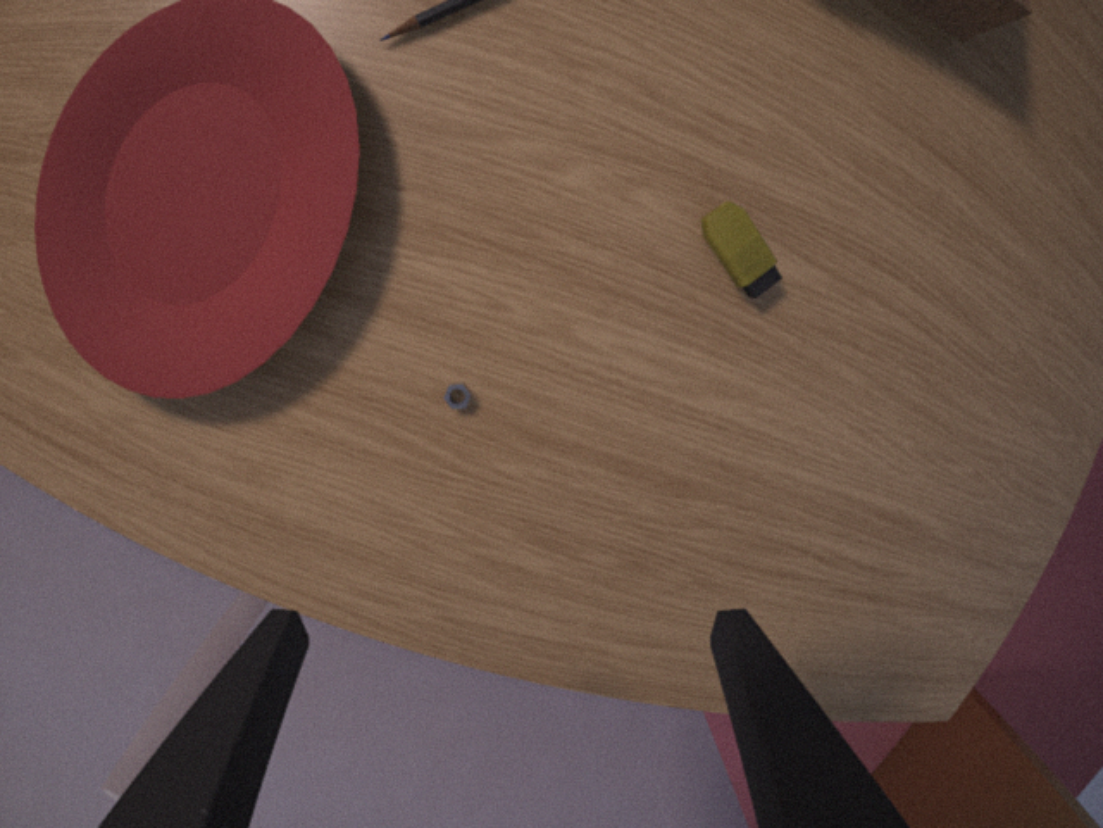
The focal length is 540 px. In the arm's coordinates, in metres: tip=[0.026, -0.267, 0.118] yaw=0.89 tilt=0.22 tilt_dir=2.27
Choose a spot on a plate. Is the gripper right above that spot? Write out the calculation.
Plate: at (197, 194)
Spot straight below the gripper: (510, 453)
Gap right in the image ≈ -0.133 m
Gap up in the image ≈ 0.119 m
Image right, in the arm's axes = (cos(yaw), sin(yaw)) = (cos(0.89), sin(0.89)) = (0.629, 0.777)
Image up, in the arm's axes = (-sin(yaw), cos(yaw)) = (-0.777, 0.629)
Move = gap right × image right + gap up × image up = -0.133 × (0.629, 0.777) + 0.119 × (-0.777, 0.629) = (-0.176, -0.028) m
Target = tip + move = (0.026, -0.267) + (-0.176, -0.028) = (-0.150, -0.295) m
Length of the move = √((-0.176)² + (-0.028)²) = 0.178 m
Lined up (within 0.02 m)? 0.178 ≥ 0.02, so no
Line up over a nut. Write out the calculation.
Nut: at (457, 404)
Spot straight below the gripper: (510, 453)
Gap right in the image ≈ -0.020 m
Gap up in the image ≈ 0.022 m
Image right, in the arm's axes = (cos(yaw), sin(yaw)) = (cos(0.89), sin(0.89)) = (0.629, 0.777)
Image up, in the arm's axes = (-sin(yaw), cos(yaw)) = (-0.777, 0.629)
Move = gap right × image right + gap up × image up = -0.020 × (0.629, 0.777) + 0.022 × (-0.777, 0.629) = (-0.030, -0.002) m
Target = tip + move = (0.026, -0.267) + (-0.030, -0.002) = (-0.004, -0.269) m
Length of the move = √((-0.030)² + (-0.002)²) = 0.030 m
Lined up before moving (within 0.02 m)? 0.030 ≥ 0.02, so no
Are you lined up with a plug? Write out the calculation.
Plug: at (740, 249)
Spot straight below the gripper: (510, 453)
Gap right in the image ≈ 0.092 m
Gap up in the image ≈ 0.083 m
Image right, in the arm's axes = (cos(yaw), sin(yaw)) = (cos(0.89), sin(0.89)) = (0.629, 0.777)
Image up, in the arm's axes = (-sin(yaw), cos(yaw)) = (-0.777, 0.629)
Move = gap right × image right + gap up × image up = 0.092 × (0.629, 0.777) + 0.083 × (-0.777, 0.629) = (-0.007, 0.124) m
Target = tip + move = (0.026, -0.267) + (-0.007, 0.124) = (0.019, -0.143) m
Length of the move = √((-0.007)² + 0.124²) = 0.124 m
Lined up (within 0.02 m)? 0.124 ≥ 0.02, so no
